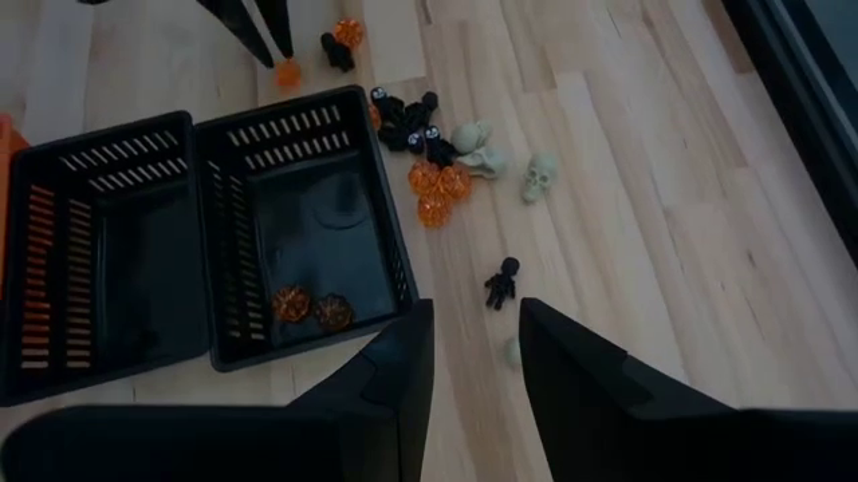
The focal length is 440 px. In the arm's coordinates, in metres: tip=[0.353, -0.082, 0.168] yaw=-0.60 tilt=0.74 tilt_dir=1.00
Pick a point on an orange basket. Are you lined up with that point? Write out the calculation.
Orange basket: pixel (14, 142)
Where the gripper would land if it went straight down: (455, 378)
Error right in the image ≈ -0.274 m
Error up in the image ≈ 0.133 m
Image right, in the arm's axes = (cos(yaw), sin(yaw)) = (cos(-0.60), sin(-0.60)) = (0.825, -0.565)
Image up, in the arm's axes = (-sin(yaw), cos(yaw)) = (0.565, 0.825)
Move = error right × image right + error up × image up = -0.274 × (0.825, -0.565) + 0.133 × (0.565, 0.825) = (-0.151, 0.265) m
Target = tip + move = (0.353, -0.082) + (-0.151, 0.265) = (0.202, 0.183) m
Length of the move = √((-0.151)² + 0.265²) = 0.305 m
Lined up (within 0.02 m)? 0.305 ≥ 0.02, so no
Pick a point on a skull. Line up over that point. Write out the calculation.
Skull: pixel (540, 174)
Where the gripper would land if it went straight down: (455, 378)
Error right in the image ≈ 0.060 m
Error up in the image ≈ 0.133 m
Image right, in the arm's axes = (cos(yaw), sin(yaw)) = (cos(-0.60), sin(-0.60)) = (0.825, -0.565)
Image up, in the arm's axes = (-sin(yaw), cos(yaw)) = (0.565, 0.825)
Move = error right × image right + error up × image up = 0.060 × (0.825, -0.565) + 0.133 × (0.565, 0.825) = (0.125, 0.076) m
Target = tip + move = (0.353, -0.082) + (0.125, 0.076) = (0.478, -0.006) m
Length of the move = √(0.125² + 0.076²) = 0.146 m
Lined up already (within 0.02 m)? 0.146 ≥ 0.02, so no
